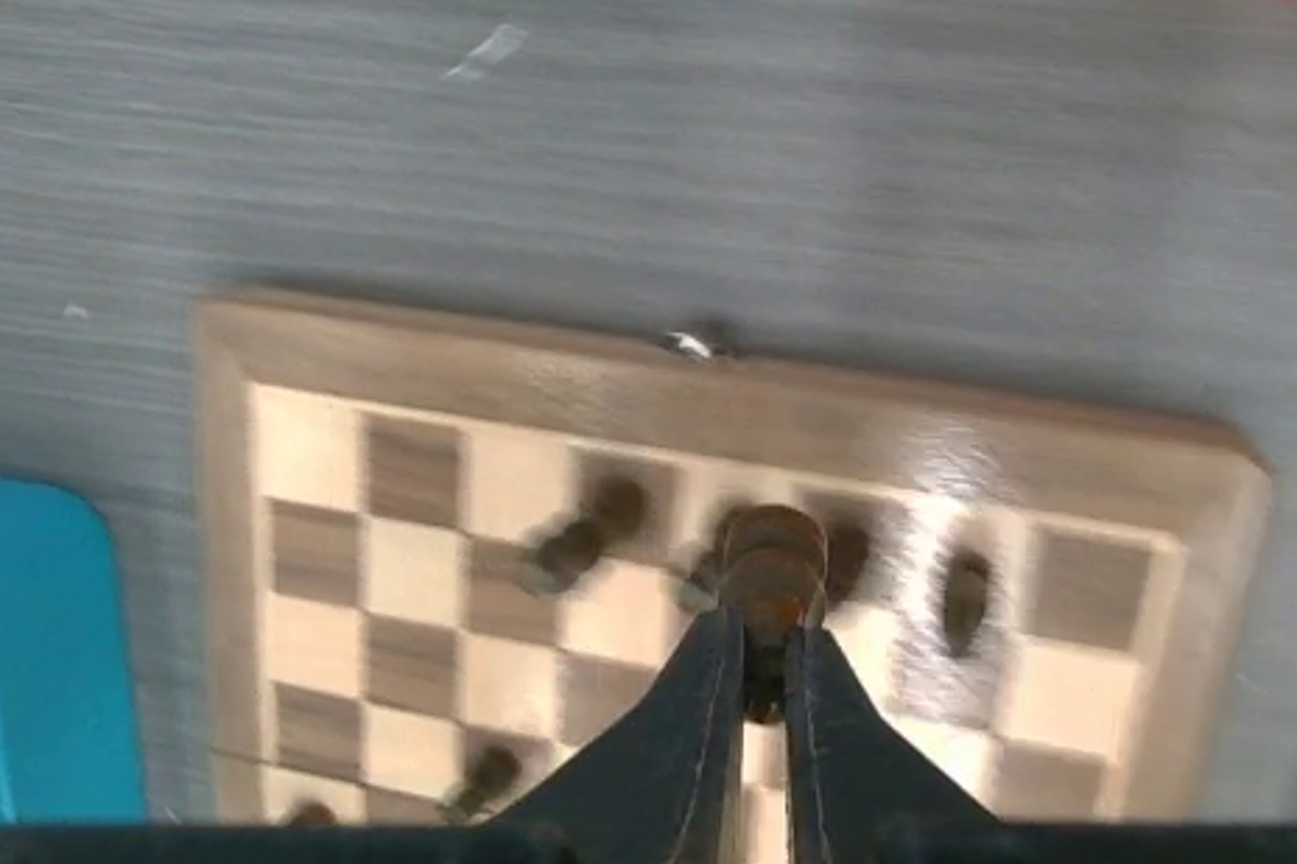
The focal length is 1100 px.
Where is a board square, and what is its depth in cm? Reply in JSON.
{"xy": [409, 457], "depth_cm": 30.0}
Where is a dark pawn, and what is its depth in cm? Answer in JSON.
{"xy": [968, 574], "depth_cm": 27.7}
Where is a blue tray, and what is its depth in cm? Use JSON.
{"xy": [6, 650], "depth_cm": 32.1}
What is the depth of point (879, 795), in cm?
8.7
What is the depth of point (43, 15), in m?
0.31
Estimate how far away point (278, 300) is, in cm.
30.1
